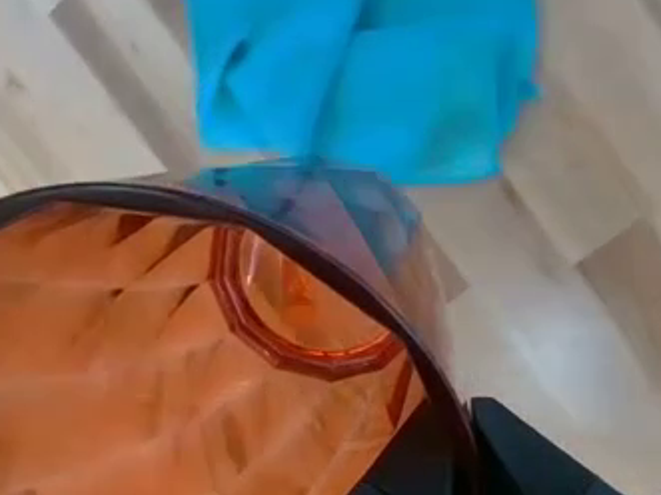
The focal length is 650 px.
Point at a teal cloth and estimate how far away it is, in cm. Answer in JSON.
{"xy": [366, 52], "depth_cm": 26.5}
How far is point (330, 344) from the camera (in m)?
0.15
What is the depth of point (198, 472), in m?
0.14
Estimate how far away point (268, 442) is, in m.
0.15
